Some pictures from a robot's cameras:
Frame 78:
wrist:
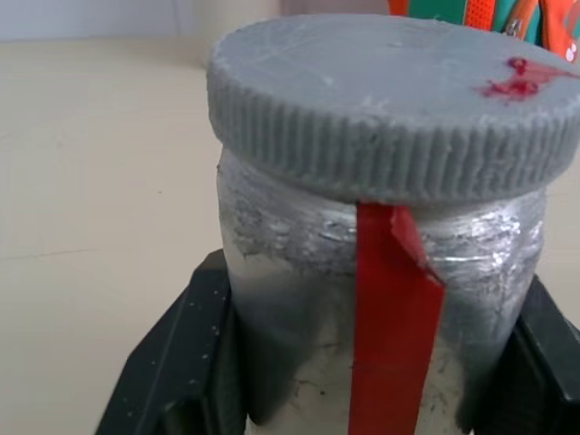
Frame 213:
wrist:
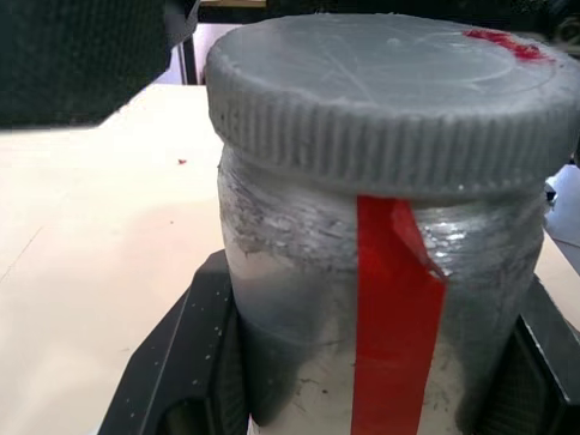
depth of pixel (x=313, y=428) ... 67 mm
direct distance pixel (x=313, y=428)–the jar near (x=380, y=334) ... 21 mm
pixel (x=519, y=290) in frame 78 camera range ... 60 mm
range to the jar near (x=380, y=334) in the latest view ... 57 mm
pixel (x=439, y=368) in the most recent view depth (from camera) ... 59 mm
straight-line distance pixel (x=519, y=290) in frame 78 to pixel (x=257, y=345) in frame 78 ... 36 mm
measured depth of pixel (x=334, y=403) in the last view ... 63 mm
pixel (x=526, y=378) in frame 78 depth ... 60 mm
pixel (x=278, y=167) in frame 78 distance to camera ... 54 mm
